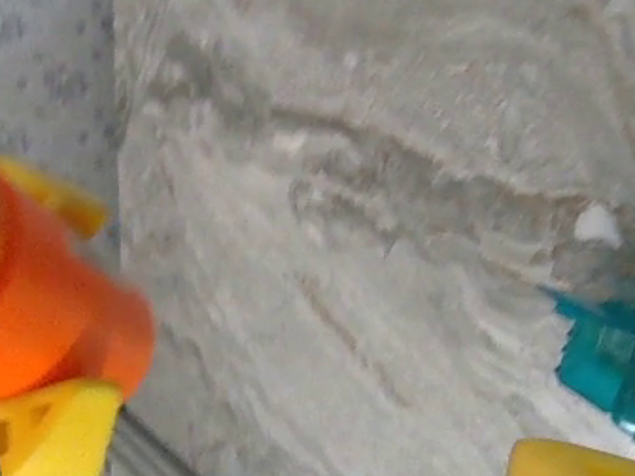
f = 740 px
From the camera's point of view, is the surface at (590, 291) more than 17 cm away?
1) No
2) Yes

2)

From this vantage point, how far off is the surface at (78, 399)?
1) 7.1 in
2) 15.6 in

1)

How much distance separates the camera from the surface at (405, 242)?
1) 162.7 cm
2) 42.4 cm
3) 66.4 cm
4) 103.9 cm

2)

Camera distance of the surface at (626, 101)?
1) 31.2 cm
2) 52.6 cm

1)

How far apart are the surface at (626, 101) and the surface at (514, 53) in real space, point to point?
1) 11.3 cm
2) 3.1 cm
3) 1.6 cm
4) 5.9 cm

4)

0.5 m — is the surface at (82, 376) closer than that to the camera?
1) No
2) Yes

2)

